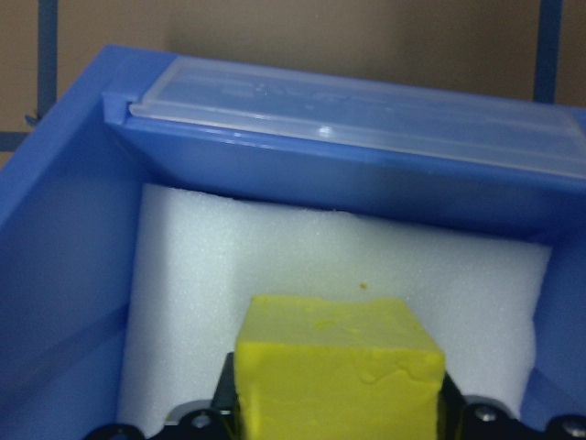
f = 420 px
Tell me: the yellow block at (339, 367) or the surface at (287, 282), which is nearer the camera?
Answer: The yellow block at (339, 367).
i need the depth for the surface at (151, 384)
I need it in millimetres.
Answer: 184 millimetres.
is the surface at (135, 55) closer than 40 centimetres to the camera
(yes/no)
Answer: Yes.
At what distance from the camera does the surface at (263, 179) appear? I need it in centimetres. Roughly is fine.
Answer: 16 centimetres.
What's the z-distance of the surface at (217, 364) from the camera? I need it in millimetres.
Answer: 182 millimetres.
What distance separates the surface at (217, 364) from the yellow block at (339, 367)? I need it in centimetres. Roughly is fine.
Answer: 8 centimetres.
